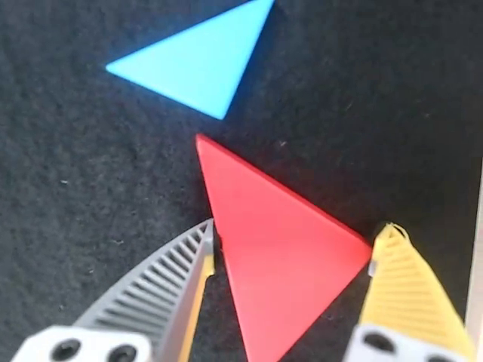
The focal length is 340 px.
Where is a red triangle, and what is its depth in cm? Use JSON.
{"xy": [292, 258], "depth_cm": 11.0}
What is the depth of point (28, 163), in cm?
10.6
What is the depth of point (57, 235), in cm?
11.5
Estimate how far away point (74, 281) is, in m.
0.121
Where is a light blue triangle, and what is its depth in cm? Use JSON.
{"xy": [195, 67], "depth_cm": 8.7}
